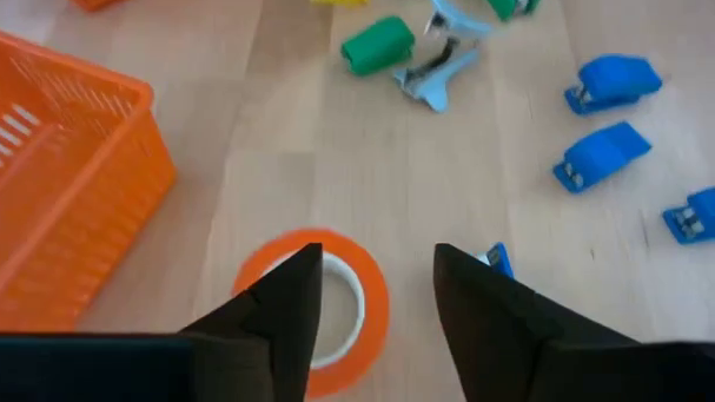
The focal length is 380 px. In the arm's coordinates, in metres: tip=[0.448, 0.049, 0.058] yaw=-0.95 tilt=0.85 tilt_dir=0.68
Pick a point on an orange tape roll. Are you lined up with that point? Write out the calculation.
Orange tape roll: at (339, 368)
Going straight down, the gripper lands at: (376, 291)
Offset right in the picture: about -0.014 m
Offset up in the picture: about -0.026 m
Picture right, in the arm's axes = (cos(yaw), sin(yaw)) = (cos(-0.95), sin(-0.95)) = (0.582, -0.813)
Picture up, in the arm's axes = (-sin(yaw), cos(yaw)) = (0.813, 0.582)
Move = offset right * picture right + offset up * picture up = -0.014 * (0.582, -0.813) + (-0.026) * (0.813, 0.582) = (-0.029, -0.004) m
New position = tip + move = (0.448, 0.049) + (-0.029, -0.004) = (0.419, 0.045) m
Length of the move = sqrt((-0.029)^2 + (-0.004)^2) = 0.029 m
Lined up (within 0.02 m)? 0.029 >= 0.02, so no
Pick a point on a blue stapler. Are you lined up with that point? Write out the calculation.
Blue stapler: at (606, 150)
Going straight down, the gripper lands at: (376, 291)
Offset right in the picture: about 0.102 m
Offset up in the picture: about 0.059 m
Picture right, in the arm's axes = (cos(yaw), sin(yaw)) = (cos(-0.95), sin(-0.95)) = (0.582, -0.813)
Picture up, in the arm's axes = (-sin(yaw), cos(yaw)) = (0.813, 0.582)
Move = offset right * picture right + offset up * picture up = 0.102 * (0.582, -0.813) + 0.059 * (0.813, 0.582) = (0.107, -0.049) m
New position = tip + move = (0.448, 0.049) + (0.107, -0.049) = (0.555, 0.000) m
Length of the move = sqrt(0.107^2 + (-0.049)^2) = 0.118 m
Lined up (within 0.02 m)? 0.118 >= 0.02, so no
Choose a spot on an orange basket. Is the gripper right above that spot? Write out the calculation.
Orange basket: at (57, 109)
Going straight down, the gripper lands at: (376, 291)
Offset right in the picture: about -0.166 m
Offset up in the picture: about 0.100 m
Picture right, in the arm's axes = (cos(yaw), sin(yaw)) = (cos(-0.95), sin(-0.95)) = (0.582, -0.813)
Picture up, in the arm's axes = (-sin(yaw), cos(yaw)) = (0.813, 0.582)
Move = offset right * picture right + offset up * picture up = -0.166 * (0.582, -0.813) + 0.100 * (0.813, 0.582) = (-0.015, 0.193) m
New position = tip + move = (0.448, 0.049) + (-0.015, 0.193) = (0.433, 0.242) m
Length of the move = sqrt((-0.015)^2 + 0.193^2) = 0.194 m
Lined up (within 0.02 m)? 0.194 >= 0.02, so no
